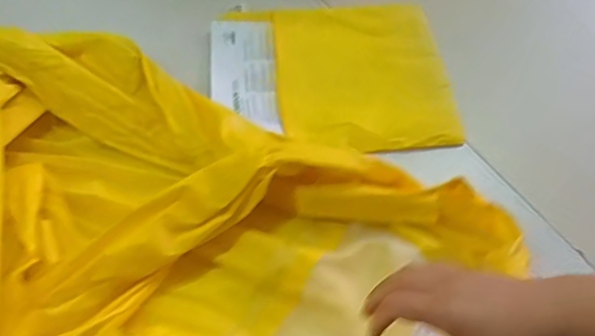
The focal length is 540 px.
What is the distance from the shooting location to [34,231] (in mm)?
532

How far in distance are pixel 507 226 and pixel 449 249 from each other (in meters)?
0.064

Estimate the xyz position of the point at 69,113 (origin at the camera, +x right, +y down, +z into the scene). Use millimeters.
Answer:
(-276, -66, 652)

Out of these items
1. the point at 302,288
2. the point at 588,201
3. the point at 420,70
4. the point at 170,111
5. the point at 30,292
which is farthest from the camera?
the point at 588,201

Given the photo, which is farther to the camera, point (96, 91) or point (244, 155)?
point (96, 91)

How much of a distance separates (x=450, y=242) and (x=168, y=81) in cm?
38.8

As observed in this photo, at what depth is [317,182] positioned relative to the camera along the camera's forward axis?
0.586 metres

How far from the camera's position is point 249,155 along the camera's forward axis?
1.807 feet

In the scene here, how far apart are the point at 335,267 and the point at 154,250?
184 mm

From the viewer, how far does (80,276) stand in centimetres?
50.8

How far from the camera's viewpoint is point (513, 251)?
1.865 feet

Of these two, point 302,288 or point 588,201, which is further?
point 588,201

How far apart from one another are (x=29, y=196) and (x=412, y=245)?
40.9cm

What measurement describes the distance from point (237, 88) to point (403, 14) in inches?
9.87

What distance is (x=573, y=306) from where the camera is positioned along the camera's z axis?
0.365 meters

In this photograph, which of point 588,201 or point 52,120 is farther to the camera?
point 588,201

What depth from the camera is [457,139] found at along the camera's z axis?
27.06 inches

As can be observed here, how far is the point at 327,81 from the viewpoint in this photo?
73.7 cm

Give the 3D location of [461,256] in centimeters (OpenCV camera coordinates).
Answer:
(17.8, 9.6, 58.2)

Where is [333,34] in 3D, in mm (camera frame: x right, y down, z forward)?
(50, -185, 757)

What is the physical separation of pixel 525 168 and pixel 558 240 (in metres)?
0.606

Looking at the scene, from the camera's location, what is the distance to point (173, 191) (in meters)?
0.539

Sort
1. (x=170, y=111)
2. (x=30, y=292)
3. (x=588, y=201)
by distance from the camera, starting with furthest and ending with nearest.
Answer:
(x=588, y=201) > (x=170, y=111) > (x=30, y=292)
